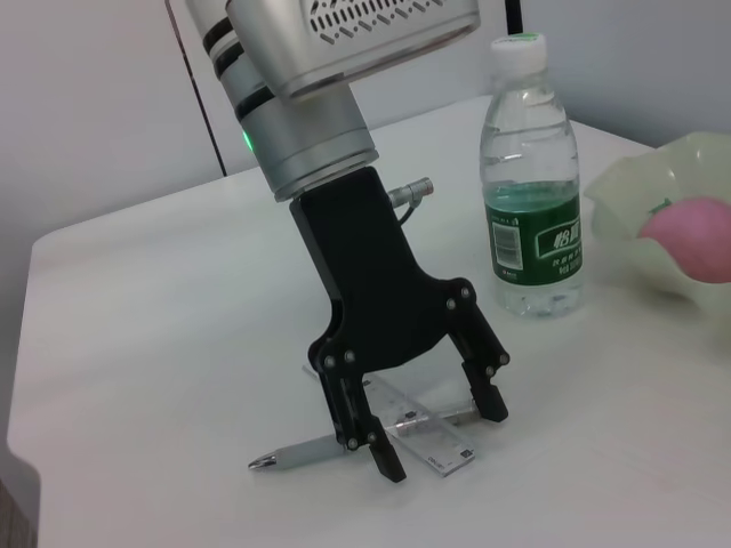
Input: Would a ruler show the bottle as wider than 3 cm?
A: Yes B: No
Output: A
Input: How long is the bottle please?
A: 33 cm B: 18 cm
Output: B
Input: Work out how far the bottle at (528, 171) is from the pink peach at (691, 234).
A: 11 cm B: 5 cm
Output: A
